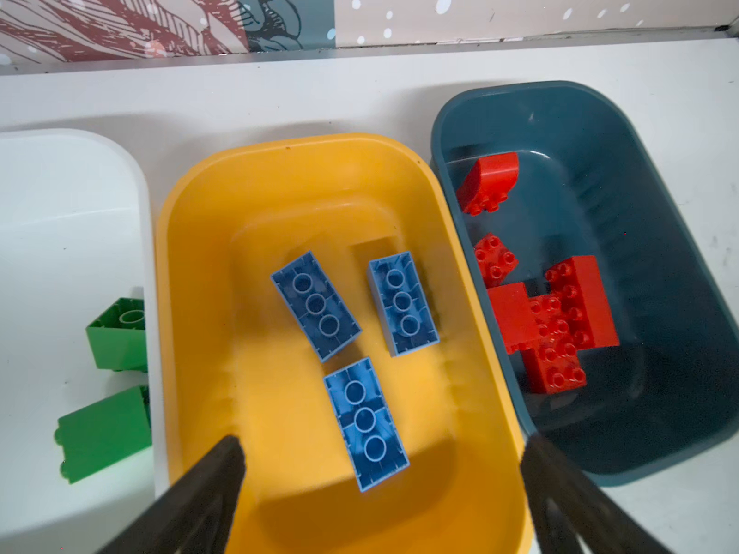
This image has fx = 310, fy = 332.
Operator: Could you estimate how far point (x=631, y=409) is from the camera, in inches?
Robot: Point (x=631, y=409) sits about 8.7 in away.
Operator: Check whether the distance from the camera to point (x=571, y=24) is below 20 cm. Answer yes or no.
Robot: no
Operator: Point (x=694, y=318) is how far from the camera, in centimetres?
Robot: Its depth is about 20.7 cm.
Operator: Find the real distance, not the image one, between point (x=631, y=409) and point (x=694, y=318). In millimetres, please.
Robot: It's about 74 mm.
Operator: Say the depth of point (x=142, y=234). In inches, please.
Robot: It's 6.6 in away.
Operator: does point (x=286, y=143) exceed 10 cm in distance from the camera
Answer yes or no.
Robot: yes
